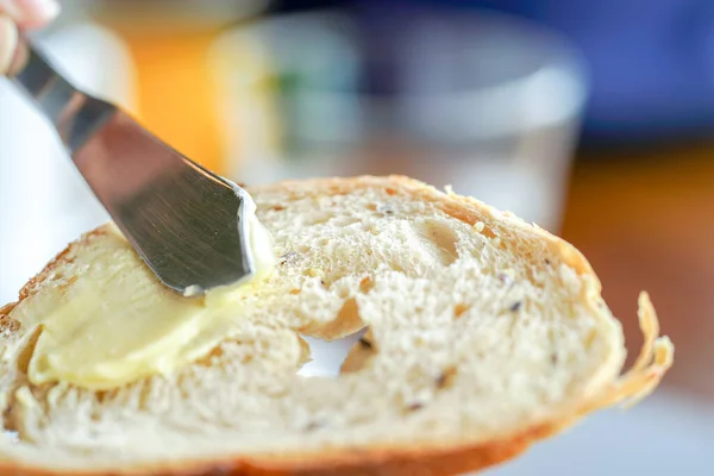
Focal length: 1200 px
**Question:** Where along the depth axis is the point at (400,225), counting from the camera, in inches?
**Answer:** It's roughly 8.0 inches from the lens.

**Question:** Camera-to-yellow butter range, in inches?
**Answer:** It's roughly 7.3 inches from the lens.

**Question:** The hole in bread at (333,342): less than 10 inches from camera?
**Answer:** Yes

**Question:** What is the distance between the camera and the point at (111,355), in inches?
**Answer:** Its depth is about 7.1 inches.

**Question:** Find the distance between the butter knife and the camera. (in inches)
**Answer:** About 8.0 inches.

